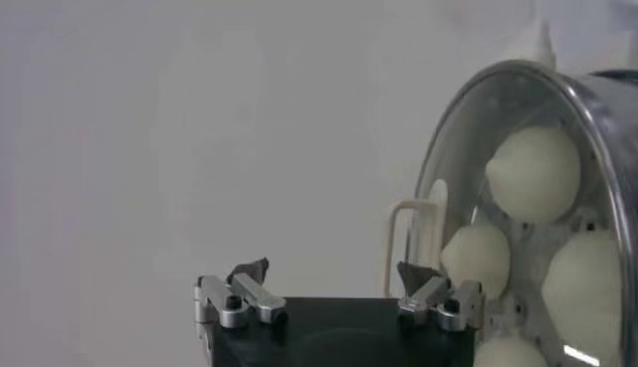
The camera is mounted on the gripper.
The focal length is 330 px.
Can you see whether the point at (457, 153) or the point at (509, 36) is farther from the camera? Use a full sentence. -> Between the point at (457, 153) and the point at (509, 36), the greater distance from the camera belongs to the point at (509, 36).
Can you see whether the point at (603, 118) or the point at (75, 182) is farther from the camera? Use a full sentence. -> Between the point at (603, 118) and the point at (75, 182), the greater distance from the camera belongs to the point at (75, 182).
Can you see whether the point at (500, 117) or the point at (252, 154) is farther from the camera? Use a full sentence. -> Between the point at (500, 117) and the point at (252, 154), the greater distance from the camera belongs to the point at (252, 154).
What is the depth value of the point at (583, 203)? Use a full sentence. -> The depth of the point at (583, 203) is 0.242 m.
how far is the point at (252, 154) from the point at (457, 153) in real life
Reply in plain English. -> Straight-line distance, the point at (457, 153) to the point at (252, 154): 0.329 m.
